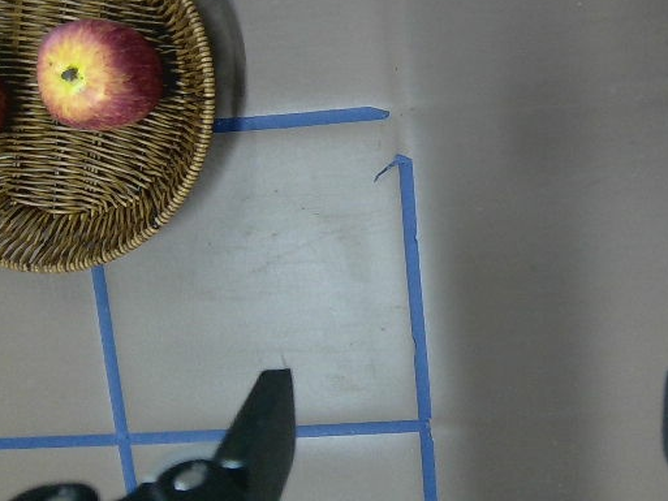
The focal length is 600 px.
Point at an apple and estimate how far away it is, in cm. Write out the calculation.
Position in the image: (98, 70)
Endpoints: (99, 20), (99, 129)
Size in the image = 129 - 20 = 109 px
Physical size: about 6.8 cm
Distance = focal length * physical size / size in the image = 600 * 6.8 / 109 = 37.4 cm
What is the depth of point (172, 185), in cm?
41.1
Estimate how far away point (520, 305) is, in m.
0.436
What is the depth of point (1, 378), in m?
0.459
